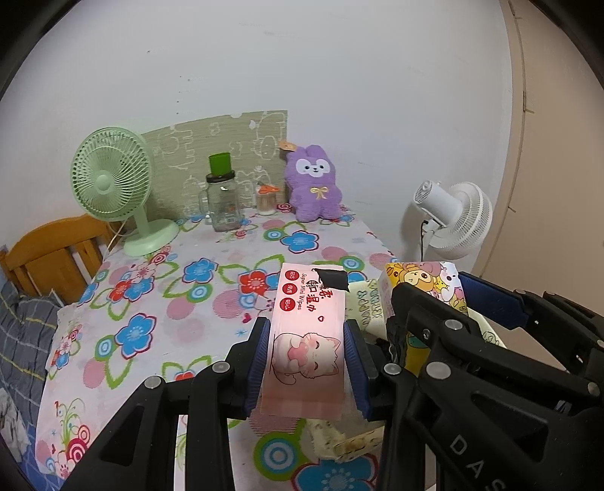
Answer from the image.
Query: Is the plain white wall at [340, 68] nearer the camera than the flower-patterned worktop at [159, 302], or is it the reverse?
Result: That would be the flower-patterned worktop.
Query: Which of the point at [265, 340] and the point at [475, 157] is the camera farther from?
Result: That's the point at [475, 157].
Query: Please report the distance between the lens and the point at [300, 340]. In mm, please.
Result: About 113mm from the camera.
Query: I'd like the distance from the camera to the point at [458, 379]. In mm, please.
Result: That's 44mm.
Query: For this image, determine the depth of the point at [307, 333]. In mm, please.
Result: Approximately 115mm.
